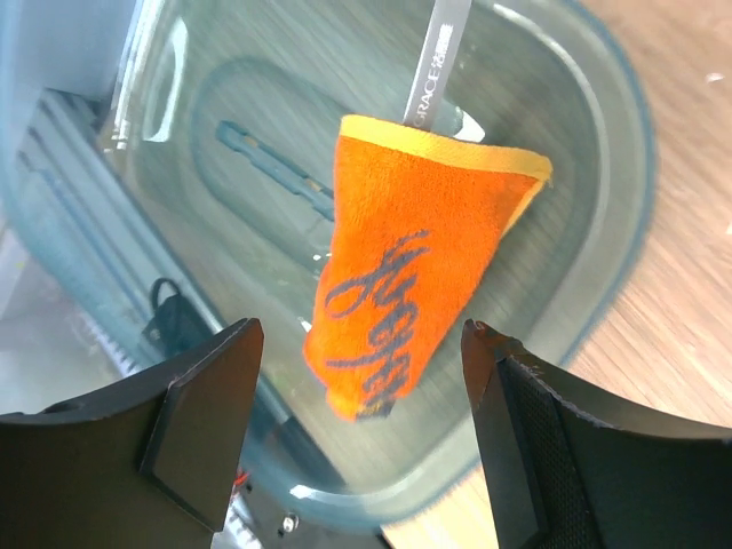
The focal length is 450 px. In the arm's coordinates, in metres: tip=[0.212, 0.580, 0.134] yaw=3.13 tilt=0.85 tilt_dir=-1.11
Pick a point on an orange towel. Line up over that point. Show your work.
Orange towel: pixel (428, 203)
Going straight down, the gripper lands at: (424, 296)
Gap right in the picture ≈ 0.006 m
Gap up in the picture ≈ 0.042 m
Picture right, in the arm's axes = (cos(yaw), sin(yaw)) = (cos(3.13), sin(3.13)) = (-1.000, 0.012)
Picture up, in the arm's axes = (-sin(yaw), cos(yaw)) = (-0.012, -1.000)
Move = gap right × picture right + gap up × picture up = 0.006 × (-1.000, 0.012) + 0.042 × (-0.012, -1.000) = (-0.007, -0.042) m
Target = tip + move = (0.212, 0.580) + (-0.007, -0.042) = (0.205, 0.538) m
Length of the move = √((-0.007)² + (-0.042)²) = 0.043 m
Lined up before moving (within 0.02 m)? 0.043 ≥ 0.02, so no
